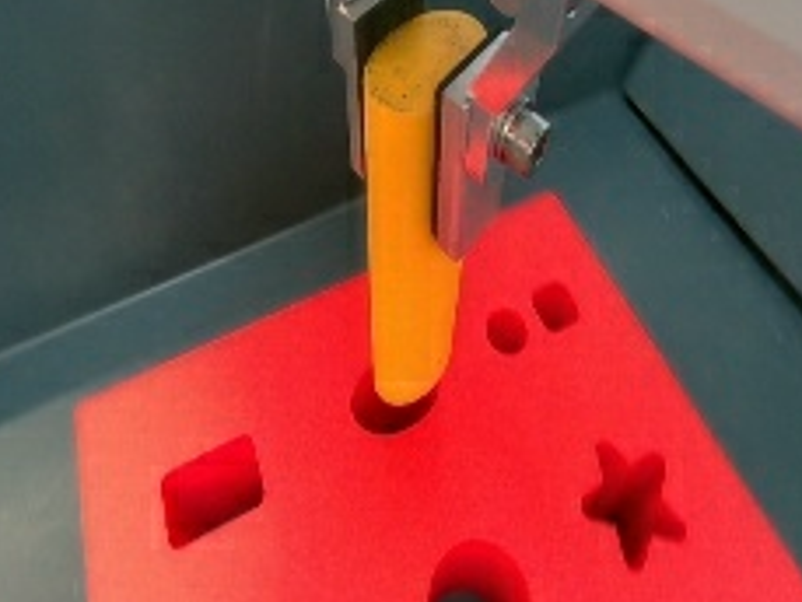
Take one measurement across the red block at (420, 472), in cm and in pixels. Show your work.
Real size ≈ 24.5 cm
Edges: (82, 472), (733, 472)
Size in pixels = 733 - 82 = 651 px
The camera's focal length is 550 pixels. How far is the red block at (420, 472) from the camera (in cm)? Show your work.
Depth = focal length × real size / size in pixels = 550 × 24.5 / 651 = 20.7 cm
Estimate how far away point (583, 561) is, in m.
0.190
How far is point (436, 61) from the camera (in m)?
0.130
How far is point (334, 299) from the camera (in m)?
0.242
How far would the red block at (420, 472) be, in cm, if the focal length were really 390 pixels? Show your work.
Depth = focal length × real size / size in pixels = 390 × 24.5 / 651 = 14.7 cm
